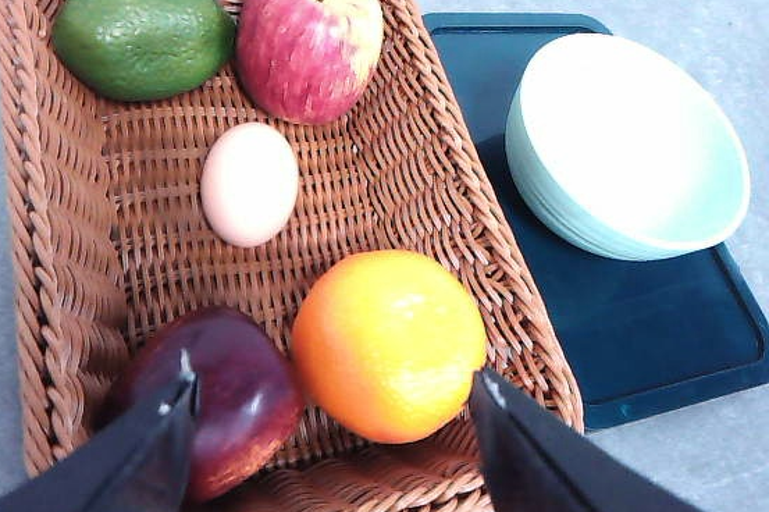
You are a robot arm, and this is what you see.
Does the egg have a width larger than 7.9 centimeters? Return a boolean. false
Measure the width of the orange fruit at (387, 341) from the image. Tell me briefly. Approximately 7.4 centimeters.
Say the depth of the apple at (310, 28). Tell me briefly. Close to 28.3 centimeters.
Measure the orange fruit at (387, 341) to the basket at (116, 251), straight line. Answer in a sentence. They're about 13.1 centimeters apart.
